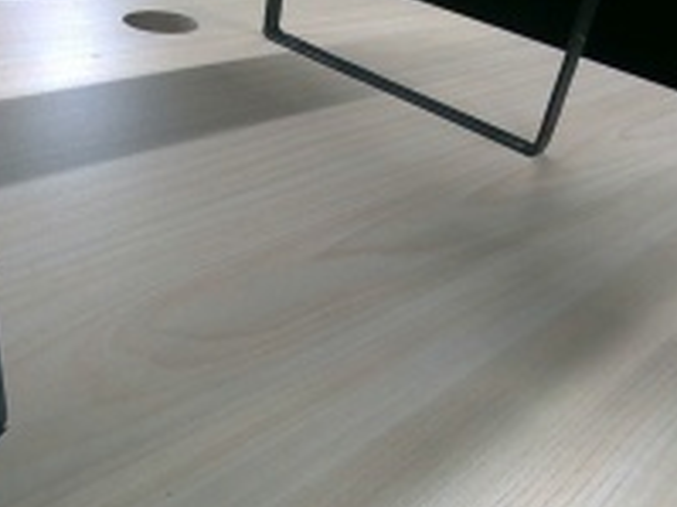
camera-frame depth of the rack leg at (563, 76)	37.3 centimetres
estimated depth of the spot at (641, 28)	103.8 centimetres
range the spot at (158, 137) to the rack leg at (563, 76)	20.2 centimetres
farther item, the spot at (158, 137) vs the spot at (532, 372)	The spot at (158, 137)
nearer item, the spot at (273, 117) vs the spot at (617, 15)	The spot at (273, 117)
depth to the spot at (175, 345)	20.7 centimetres
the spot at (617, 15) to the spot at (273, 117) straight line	85.9 centimetres
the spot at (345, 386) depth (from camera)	20.5 centimetres
